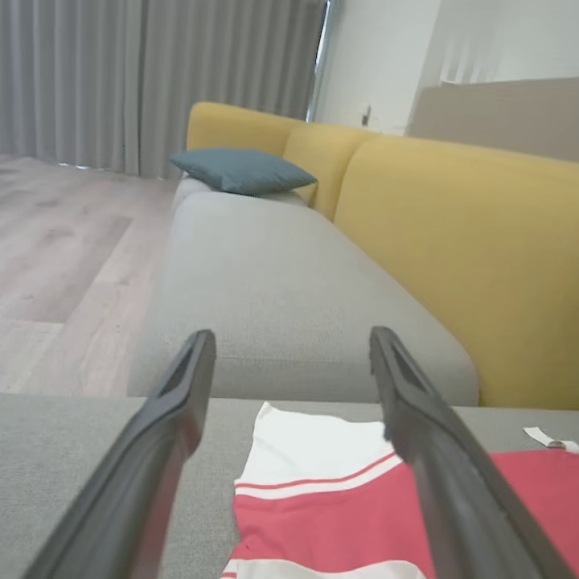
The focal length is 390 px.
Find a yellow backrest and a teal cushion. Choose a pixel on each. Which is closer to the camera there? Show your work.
Yellow backrest: at (563, 258), depth ≈ 58.3 cm
Teal cushion: at (244, 171), depth ≈ 155.8 cm
Depths: 58.3 < 155.8
Answer: yellow backrest
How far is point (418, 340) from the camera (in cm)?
65.7
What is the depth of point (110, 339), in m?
1.09
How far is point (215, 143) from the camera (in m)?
2.58
